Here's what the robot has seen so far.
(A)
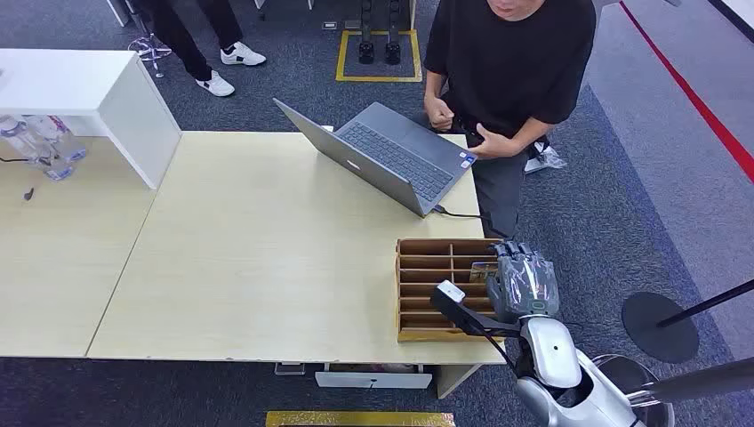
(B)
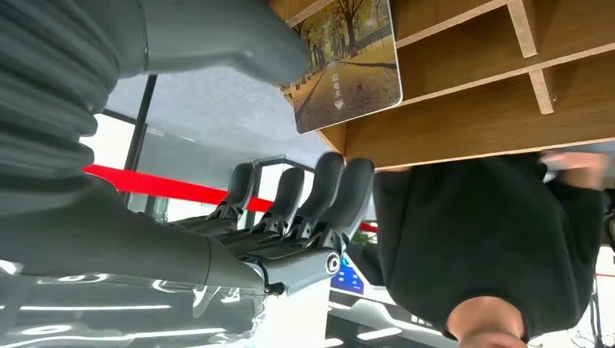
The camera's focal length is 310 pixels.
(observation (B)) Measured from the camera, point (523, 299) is 51.1 cm away.
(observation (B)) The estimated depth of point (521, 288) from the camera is 51.2 cm.
